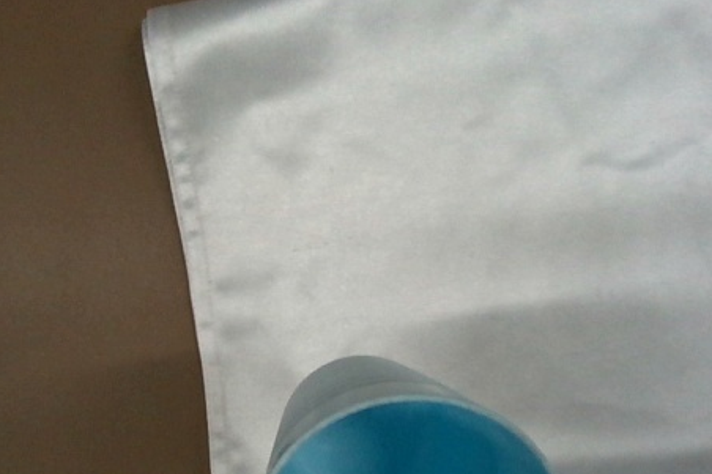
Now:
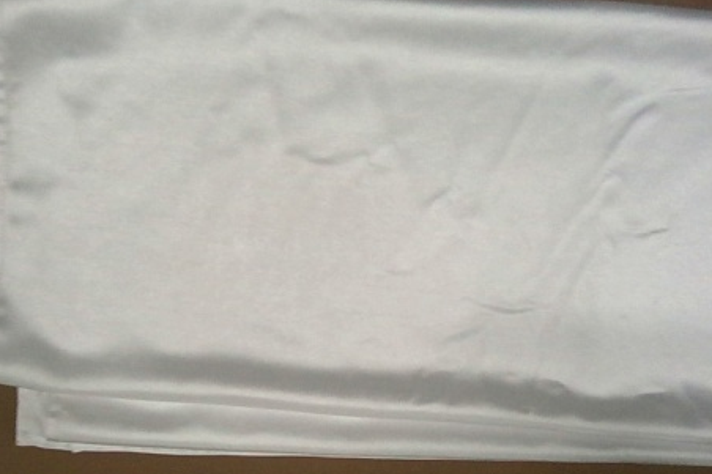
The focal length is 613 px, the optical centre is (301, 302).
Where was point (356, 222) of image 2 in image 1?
[698, 239]
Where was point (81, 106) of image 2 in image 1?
[289, 161]
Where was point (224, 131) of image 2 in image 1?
[491, 153]
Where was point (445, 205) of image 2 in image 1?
out of view
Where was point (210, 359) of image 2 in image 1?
hidden
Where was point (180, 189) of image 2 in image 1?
[445, 245]
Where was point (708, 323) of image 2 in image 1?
out of view
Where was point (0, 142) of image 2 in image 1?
[191, 233]
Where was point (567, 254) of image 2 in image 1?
out of view
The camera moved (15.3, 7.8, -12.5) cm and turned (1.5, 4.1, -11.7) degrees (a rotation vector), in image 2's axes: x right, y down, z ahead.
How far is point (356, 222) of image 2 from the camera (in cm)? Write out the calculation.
Match in image 1: (698, 239)
Lens distortion: small
With the camera's turn undone = (698, 239) rotated by (-1.5, -4.1, 11.7) degrees = (641, 331)
Shift in x = 641 - 356 = 285 px
Pixels from centre = 641 - 301 = 340 px
Depth = (focal length * move right - pixels from centre * move ahead) / shift = (613 * 15.3 - 340 * (-12.5)) / 285 = (9378.9 - (-4250)) / 285 = 13628.9 / 285 = 47.8 cm
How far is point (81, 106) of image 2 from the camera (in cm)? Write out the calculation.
Match in image 1: (289, 161)
Lens distortion: small
With the camera's turn undone = (289, 161) rotated by (-1.5, -4.1, 11.7) degrees = (273, 173)
Shift in x = 273 - 81 = 192 px
Pixels from centre = 273 - 301 = -28 px
Depth = (focal length * move right - pixels from centre * move ahead) / shift = (613 * 15.3 - (-28) * (-12.5)) / 192 = (9378.9 - 350) / 192 = 9028.9 / 192 = 47.0 cm
